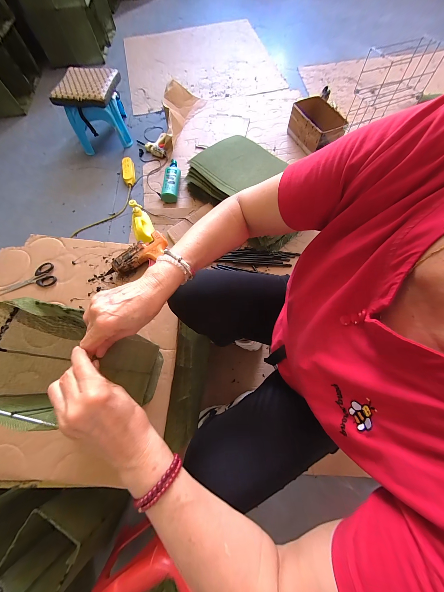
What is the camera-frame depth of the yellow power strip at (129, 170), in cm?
119.3
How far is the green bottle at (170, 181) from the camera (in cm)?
113.1
